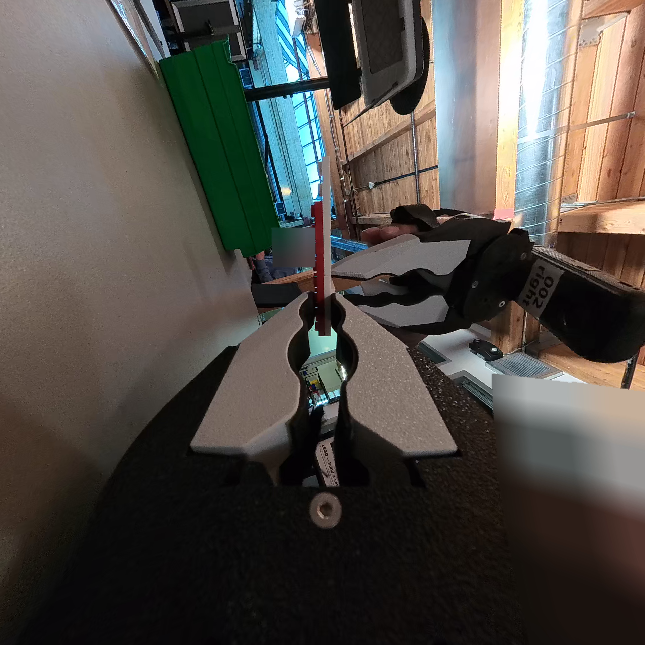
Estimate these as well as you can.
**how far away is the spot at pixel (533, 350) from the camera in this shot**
2619 millimeters

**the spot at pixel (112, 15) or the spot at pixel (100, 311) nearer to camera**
the spot at pixel (100, 311)

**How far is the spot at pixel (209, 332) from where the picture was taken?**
219 millimeters

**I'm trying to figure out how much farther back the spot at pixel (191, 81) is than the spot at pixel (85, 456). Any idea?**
314 millimeters

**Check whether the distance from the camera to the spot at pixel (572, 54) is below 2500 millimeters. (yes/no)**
yes

